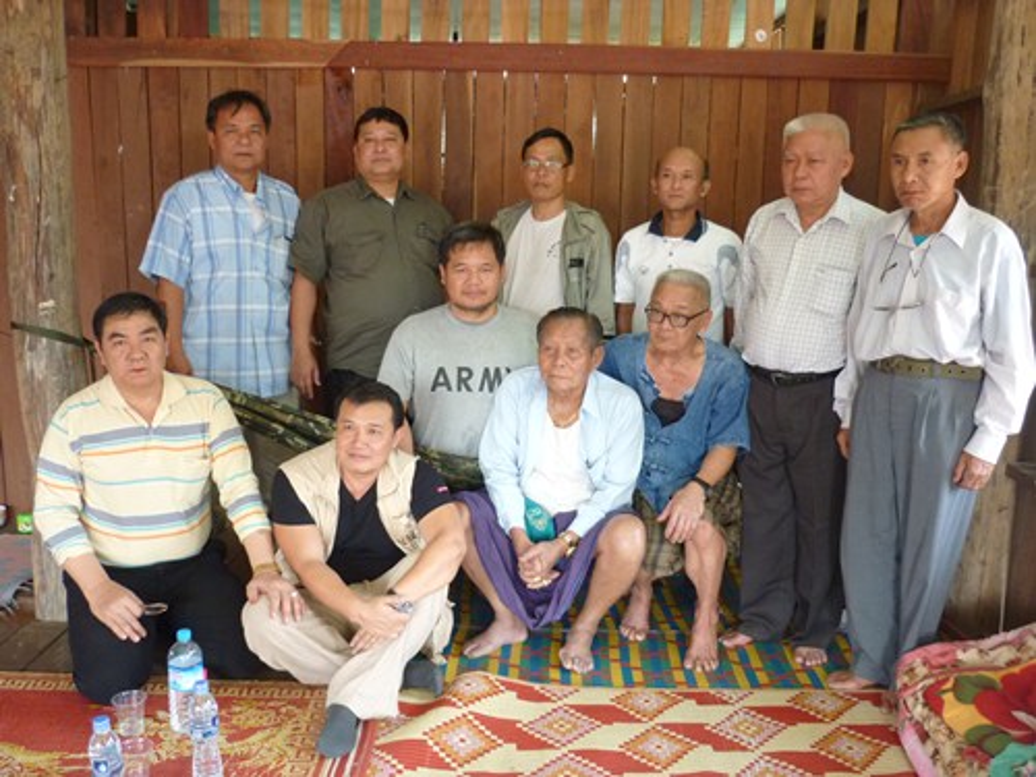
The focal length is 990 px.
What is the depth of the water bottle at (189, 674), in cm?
252.3
